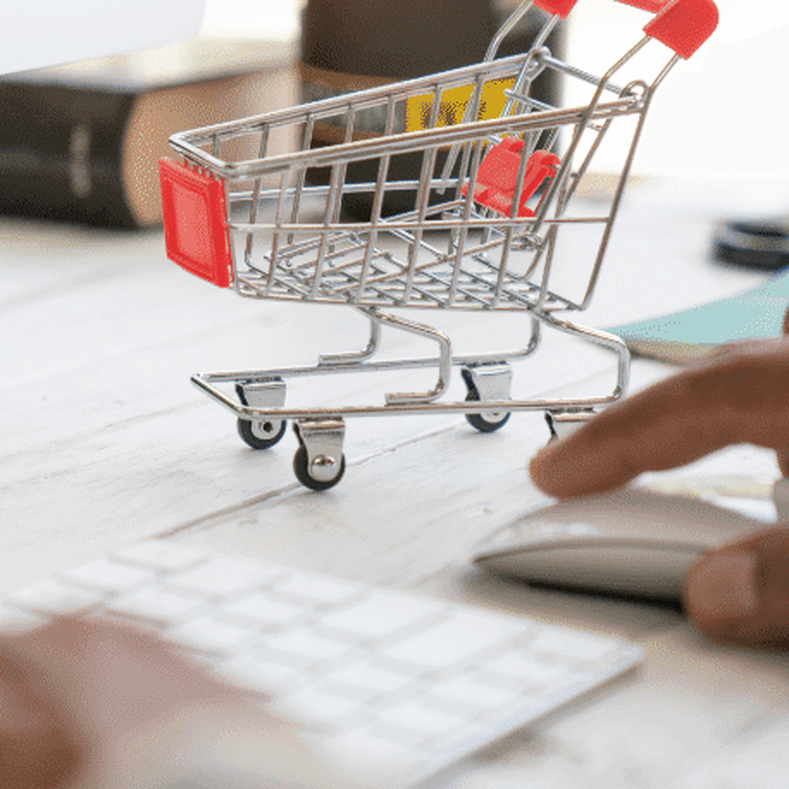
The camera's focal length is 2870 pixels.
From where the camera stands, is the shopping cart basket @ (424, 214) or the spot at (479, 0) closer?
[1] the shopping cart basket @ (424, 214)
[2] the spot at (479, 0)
1

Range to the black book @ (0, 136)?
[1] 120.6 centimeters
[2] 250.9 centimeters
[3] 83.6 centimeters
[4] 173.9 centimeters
3

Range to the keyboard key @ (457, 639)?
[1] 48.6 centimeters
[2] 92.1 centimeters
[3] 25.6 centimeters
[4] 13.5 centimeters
1

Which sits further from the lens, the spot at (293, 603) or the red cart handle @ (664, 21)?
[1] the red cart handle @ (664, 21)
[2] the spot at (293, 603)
1

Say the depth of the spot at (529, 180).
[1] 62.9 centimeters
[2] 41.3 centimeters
1

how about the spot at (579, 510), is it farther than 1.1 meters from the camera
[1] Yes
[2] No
2

